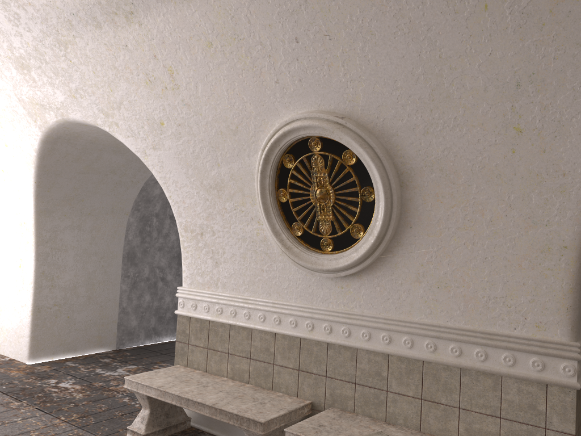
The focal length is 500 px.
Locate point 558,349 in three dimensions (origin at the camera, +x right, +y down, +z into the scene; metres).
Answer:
(1.55, 0.77, 2.92)

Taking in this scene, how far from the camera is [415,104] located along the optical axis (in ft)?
10.3

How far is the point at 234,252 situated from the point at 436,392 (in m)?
1.99

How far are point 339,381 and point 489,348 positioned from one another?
1139mm

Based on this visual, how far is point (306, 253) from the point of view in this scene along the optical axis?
3.87m

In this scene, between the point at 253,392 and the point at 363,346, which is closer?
the point at 363,346

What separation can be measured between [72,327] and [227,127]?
169 inches

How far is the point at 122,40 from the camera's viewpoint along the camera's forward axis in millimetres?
4090

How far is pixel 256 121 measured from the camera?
3.88m

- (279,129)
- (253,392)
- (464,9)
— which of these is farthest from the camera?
(253,392)

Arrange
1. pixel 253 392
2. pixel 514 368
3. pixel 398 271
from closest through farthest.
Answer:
pixel 514 368
pixel 398 271
pixel 253 392

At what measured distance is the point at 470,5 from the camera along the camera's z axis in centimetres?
269

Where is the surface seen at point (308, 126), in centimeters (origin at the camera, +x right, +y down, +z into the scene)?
(13, -64, 352)

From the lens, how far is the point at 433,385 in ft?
10.9

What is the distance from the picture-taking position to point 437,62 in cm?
295

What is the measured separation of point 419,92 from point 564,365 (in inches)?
71.3

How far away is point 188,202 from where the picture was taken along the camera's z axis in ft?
15.2

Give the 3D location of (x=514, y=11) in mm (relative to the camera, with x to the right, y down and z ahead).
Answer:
(1161, -1070, 2611)

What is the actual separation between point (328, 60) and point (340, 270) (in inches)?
58.1

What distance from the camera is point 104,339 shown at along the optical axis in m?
7.22

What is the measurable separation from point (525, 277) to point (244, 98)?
232cm

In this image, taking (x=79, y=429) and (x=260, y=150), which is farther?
(x=79, y=429)

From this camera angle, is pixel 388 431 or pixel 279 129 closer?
pixel 388 431
